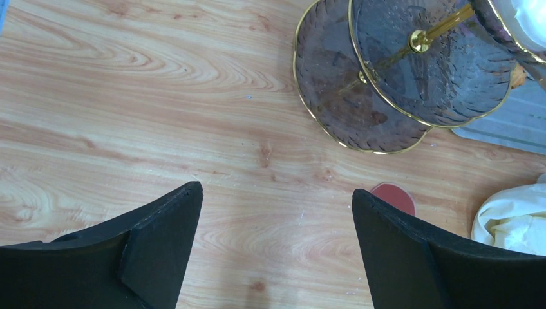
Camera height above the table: 36.4 centimeters
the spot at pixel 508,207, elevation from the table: 5.5 centimeters
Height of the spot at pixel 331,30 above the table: 1.9 centimeters
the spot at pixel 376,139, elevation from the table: 2.7 centimeters
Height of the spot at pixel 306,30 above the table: 2.7 centimeters
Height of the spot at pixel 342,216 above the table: 0.0 centimeters
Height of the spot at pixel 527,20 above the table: 25.1 centimeters
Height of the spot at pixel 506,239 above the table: 6.6 centimeters
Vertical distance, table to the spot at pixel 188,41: 0.0 centimeters
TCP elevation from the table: 21.7 centimeters
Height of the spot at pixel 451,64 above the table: 11.5 centimeters
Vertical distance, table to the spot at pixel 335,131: 2.8 centimeters
